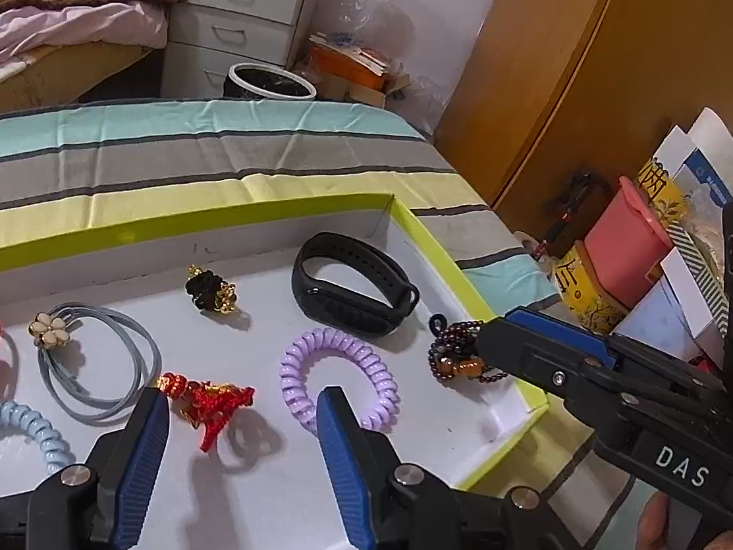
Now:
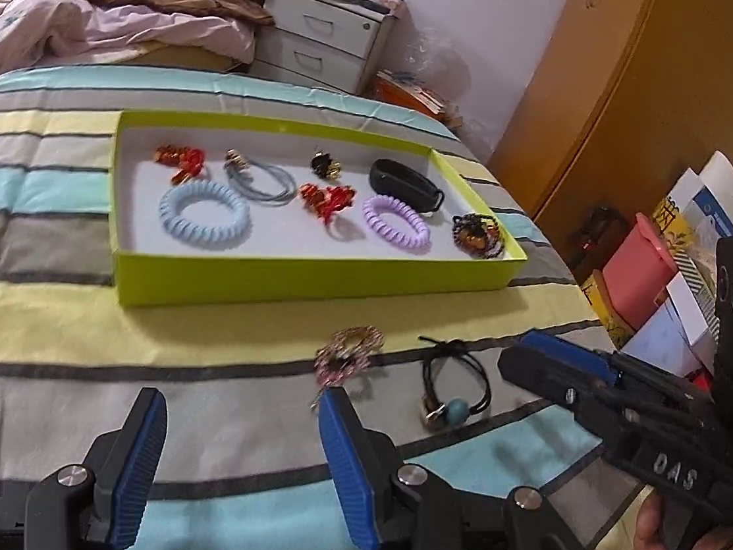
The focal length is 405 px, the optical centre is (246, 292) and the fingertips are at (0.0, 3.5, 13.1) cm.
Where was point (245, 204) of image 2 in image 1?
[59, 442]
